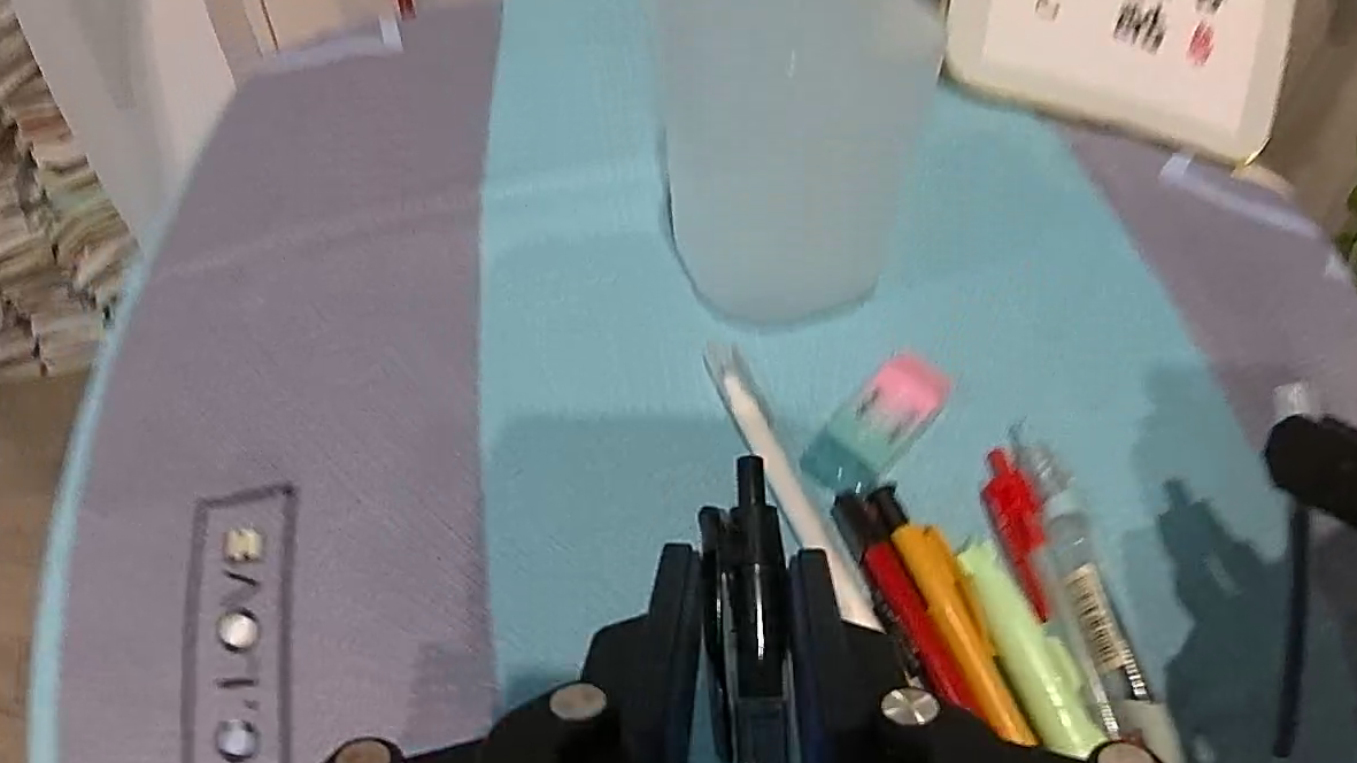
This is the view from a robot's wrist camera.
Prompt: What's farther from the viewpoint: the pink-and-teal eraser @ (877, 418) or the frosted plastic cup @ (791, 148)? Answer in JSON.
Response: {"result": "pink-and-teal eraser"}

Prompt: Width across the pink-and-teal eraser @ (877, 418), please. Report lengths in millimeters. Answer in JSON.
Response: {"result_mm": 22}

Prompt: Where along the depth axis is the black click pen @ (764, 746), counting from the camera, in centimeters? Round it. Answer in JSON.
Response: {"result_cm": 11}

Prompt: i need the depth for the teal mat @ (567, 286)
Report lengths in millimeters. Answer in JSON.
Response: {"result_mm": 227}

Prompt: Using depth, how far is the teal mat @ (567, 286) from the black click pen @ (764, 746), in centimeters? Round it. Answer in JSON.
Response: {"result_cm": 16}

